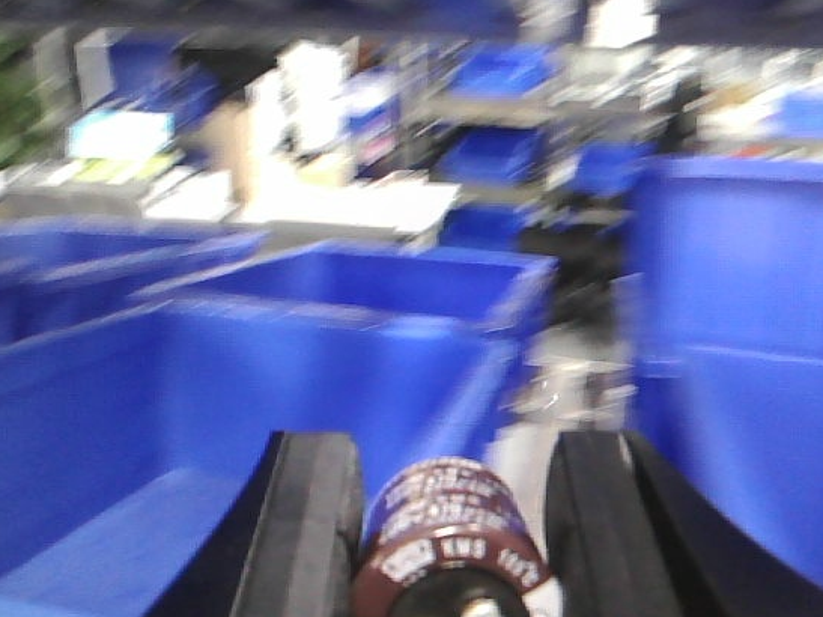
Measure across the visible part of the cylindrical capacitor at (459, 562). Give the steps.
Actual size ~ 2.4 cm
Endpoints: (364, 562), (545, 562)
Apparent size = 545 - 364 = 181 px
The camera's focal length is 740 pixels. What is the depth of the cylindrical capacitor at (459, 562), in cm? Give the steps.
Distance from the camera = focal length * actual size / apparent size = 740 * 2.4 / 181 = 9.8 cm
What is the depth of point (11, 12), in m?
1.063
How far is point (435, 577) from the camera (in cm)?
9.6
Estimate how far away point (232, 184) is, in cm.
197.9
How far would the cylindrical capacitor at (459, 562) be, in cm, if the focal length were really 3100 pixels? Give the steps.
Distance from the camera = focal length * actual size / apparent size = 3100 * 2.4 / 181 = 41.1 cm
